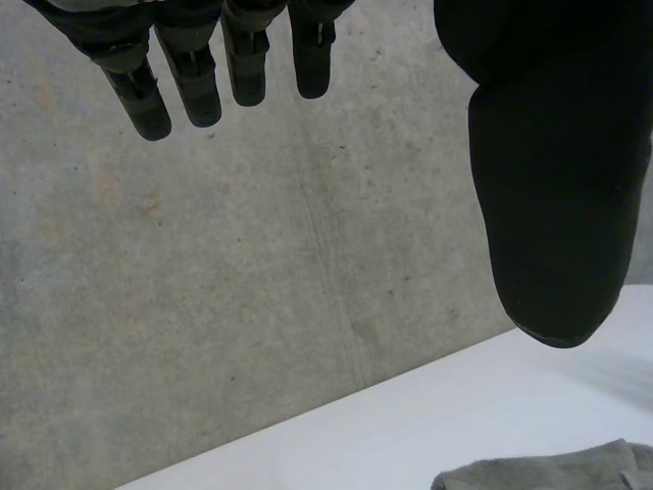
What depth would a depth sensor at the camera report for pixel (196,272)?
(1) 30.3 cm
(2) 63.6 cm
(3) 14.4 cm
(2)
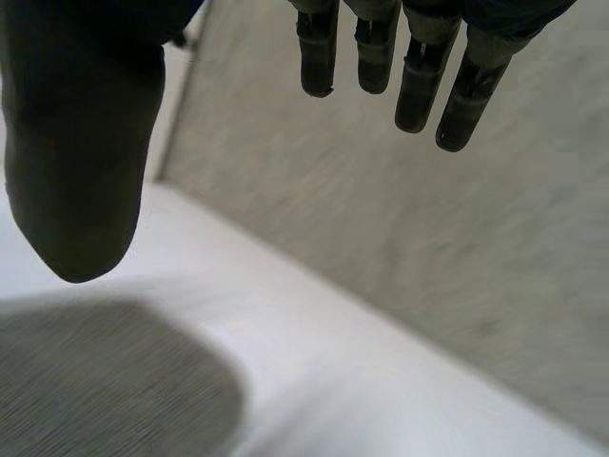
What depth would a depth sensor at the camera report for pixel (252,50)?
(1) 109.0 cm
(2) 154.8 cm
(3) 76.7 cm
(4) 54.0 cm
(3)
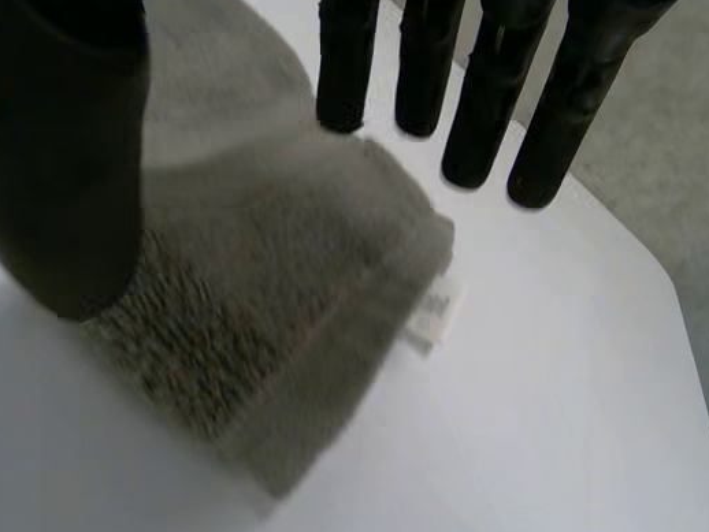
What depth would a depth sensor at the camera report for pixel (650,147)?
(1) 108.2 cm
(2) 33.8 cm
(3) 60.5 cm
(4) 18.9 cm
(3)
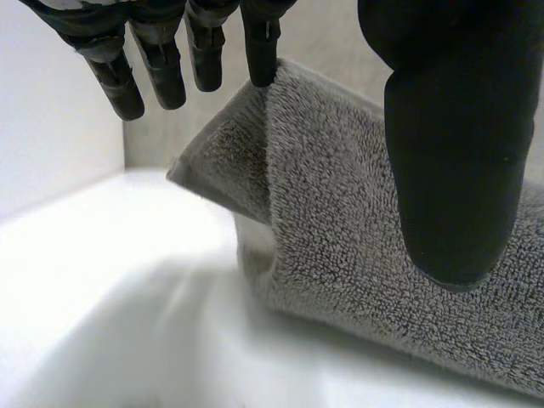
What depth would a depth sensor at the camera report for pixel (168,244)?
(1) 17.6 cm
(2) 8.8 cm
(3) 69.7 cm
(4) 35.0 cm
(4)
